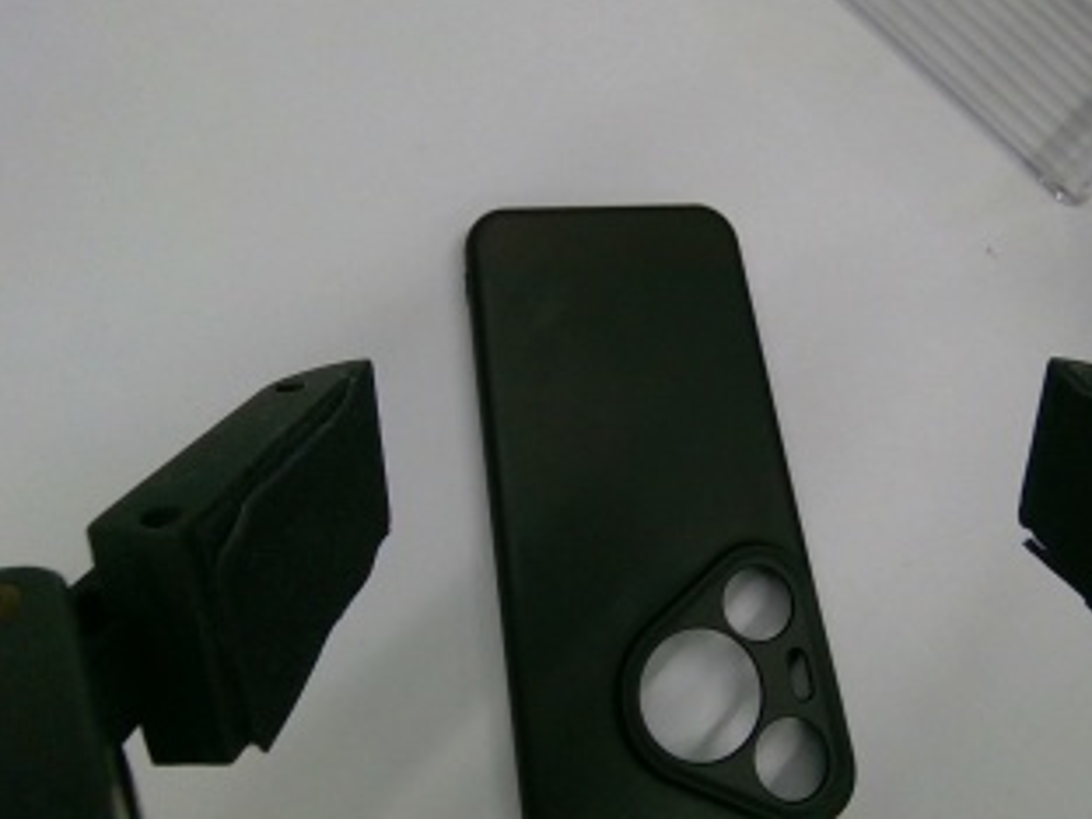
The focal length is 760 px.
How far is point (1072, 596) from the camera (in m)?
0.220
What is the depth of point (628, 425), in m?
0.197
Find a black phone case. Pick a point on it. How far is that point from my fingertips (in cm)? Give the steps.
Where the fingertips would meet: at (726, 412), depth ≈ 11.2 cm
Black phone case: at (638, 484), depth ≈ 19.2 cm
Ahead = object depth − fingertip depth = 19.2 − 11.2 = 8.0 cm
Right of the fingertips ≈ -1.5 cm
Down from the fingertips ≈ 2.0 cm
Distance = √(ahead² + right² + down²) = √(8.0² + (-1.5)² + 2.0²) = 8.4 cm
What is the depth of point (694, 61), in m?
0.254
